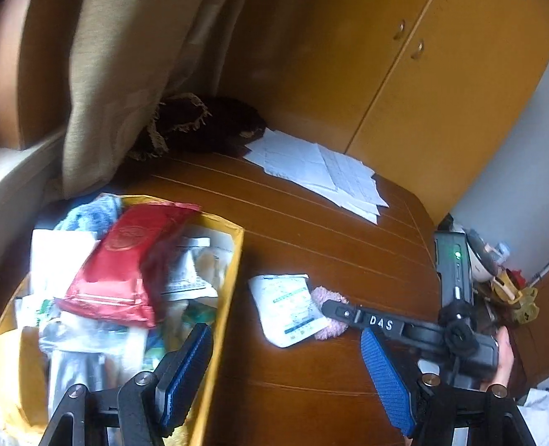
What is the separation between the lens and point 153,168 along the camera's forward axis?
0.380m

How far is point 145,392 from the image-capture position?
2.36 inches

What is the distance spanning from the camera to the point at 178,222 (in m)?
0.228

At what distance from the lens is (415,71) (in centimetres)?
50.6

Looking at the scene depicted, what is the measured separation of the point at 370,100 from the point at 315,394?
65.9 cm

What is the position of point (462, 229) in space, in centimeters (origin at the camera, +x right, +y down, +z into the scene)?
(107.0, 0.0, 117.5)

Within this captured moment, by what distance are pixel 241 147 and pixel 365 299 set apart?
1.277 feet

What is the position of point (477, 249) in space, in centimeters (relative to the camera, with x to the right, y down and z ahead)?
(100.1, 9.1, 97.3)

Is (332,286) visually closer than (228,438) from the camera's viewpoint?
No

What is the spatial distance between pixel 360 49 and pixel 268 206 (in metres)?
0.477

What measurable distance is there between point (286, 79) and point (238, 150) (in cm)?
25.4

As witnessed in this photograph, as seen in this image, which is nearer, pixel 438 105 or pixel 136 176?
pixel 136 176

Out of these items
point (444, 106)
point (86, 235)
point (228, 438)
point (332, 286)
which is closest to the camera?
point (228, 438)

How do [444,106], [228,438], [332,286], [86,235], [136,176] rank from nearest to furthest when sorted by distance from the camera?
[228,438], [86,235], [332,286], [136,176], [444,106]

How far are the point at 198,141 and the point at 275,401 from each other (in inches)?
17.21

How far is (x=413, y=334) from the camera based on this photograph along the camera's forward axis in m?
0.157

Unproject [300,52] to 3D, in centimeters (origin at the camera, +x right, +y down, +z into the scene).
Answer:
(5.8, -43.1, 53.7)

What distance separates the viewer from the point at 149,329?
0.136 meters

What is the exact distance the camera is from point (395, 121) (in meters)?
0.608

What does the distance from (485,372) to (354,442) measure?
0.145 metres

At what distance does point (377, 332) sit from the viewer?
0.326 feet

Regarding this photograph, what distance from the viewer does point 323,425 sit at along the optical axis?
0.587 ft

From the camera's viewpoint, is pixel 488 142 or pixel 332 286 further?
pixel 488 142
